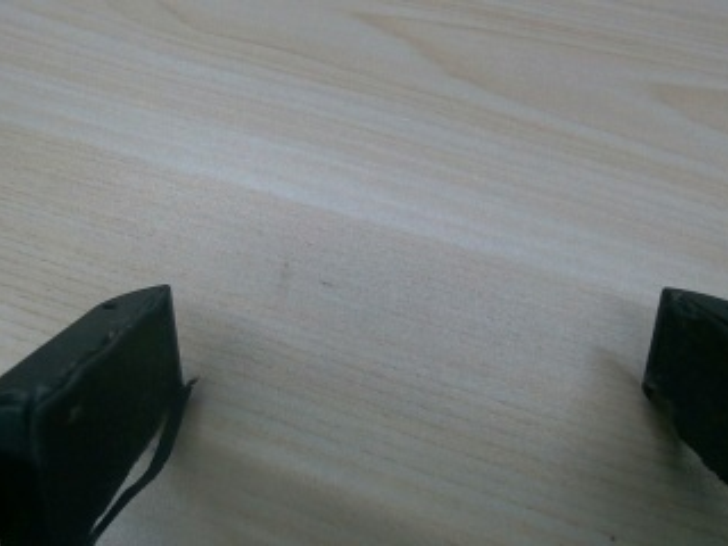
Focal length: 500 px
- The point at (x=408, y=422) and the point at (x=64, y=192): which one is nearer to the camera?
- The point at (x=408, y=422).
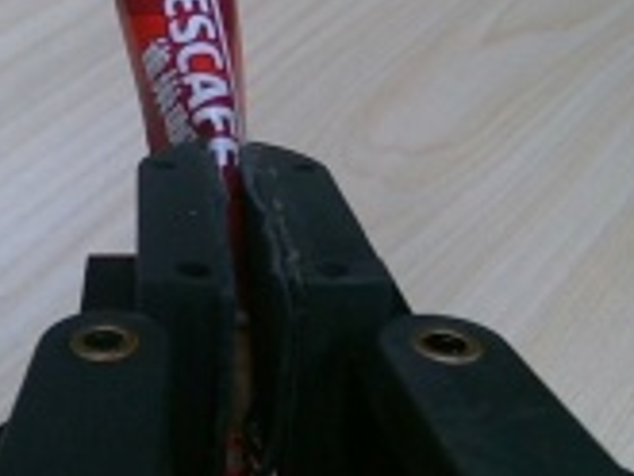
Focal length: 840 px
- The point at (x=382, y=312) and the point at (x=328, y=151): which one is nearer to the camera?
- The point at (x=382, y=312).
